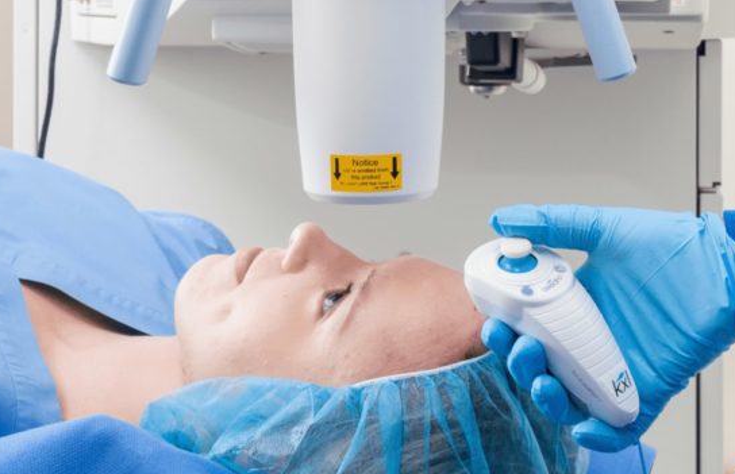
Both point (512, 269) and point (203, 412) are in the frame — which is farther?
point (203, 412)

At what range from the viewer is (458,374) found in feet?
3.87

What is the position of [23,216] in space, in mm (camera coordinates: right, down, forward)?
(-386, -23, 1509)

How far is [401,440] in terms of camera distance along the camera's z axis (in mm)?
1153

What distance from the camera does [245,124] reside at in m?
1.90

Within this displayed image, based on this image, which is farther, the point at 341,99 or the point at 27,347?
the point at 27,347

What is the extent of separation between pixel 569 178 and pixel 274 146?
1.40 feet

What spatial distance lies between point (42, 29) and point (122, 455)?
1.01 metres

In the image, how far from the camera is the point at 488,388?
119cm

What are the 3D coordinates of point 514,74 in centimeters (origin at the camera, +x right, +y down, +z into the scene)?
(16, -18, 143)

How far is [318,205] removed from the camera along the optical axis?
75.4 inches

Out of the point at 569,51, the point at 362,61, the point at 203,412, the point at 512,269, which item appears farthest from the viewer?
the point at 569,51

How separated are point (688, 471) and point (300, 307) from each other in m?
0.86

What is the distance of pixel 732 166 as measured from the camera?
8.59ft

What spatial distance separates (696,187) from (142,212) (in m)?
0.78

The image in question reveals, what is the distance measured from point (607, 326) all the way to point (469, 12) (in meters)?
0.35

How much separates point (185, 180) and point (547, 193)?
0.53 metres

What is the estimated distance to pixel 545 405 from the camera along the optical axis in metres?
0.99

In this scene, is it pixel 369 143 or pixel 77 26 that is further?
pixel 77 26

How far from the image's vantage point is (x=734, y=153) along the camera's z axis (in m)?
2.62

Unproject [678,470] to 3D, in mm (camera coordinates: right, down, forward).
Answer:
(455, 342, 1896)

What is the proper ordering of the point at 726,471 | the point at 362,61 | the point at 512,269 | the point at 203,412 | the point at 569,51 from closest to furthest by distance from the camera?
the point at 362,61, the point at 512,269, the point at 203,412, the point at 569,51, the point at 726,471

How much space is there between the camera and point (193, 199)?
6.37 feet
